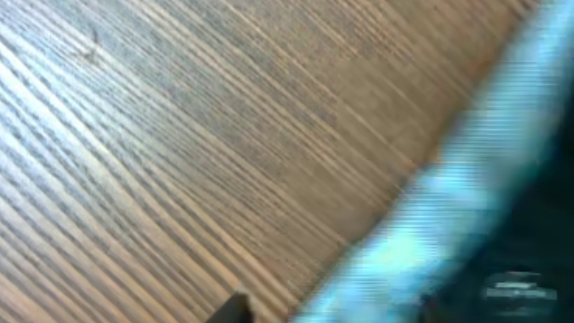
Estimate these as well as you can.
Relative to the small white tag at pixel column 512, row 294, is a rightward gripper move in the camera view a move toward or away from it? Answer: toward
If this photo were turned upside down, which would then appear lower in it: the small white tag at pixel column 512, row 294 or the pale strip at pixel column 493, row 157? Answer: the pale strip
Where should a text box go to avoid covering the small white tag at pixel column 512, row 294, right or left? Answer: left
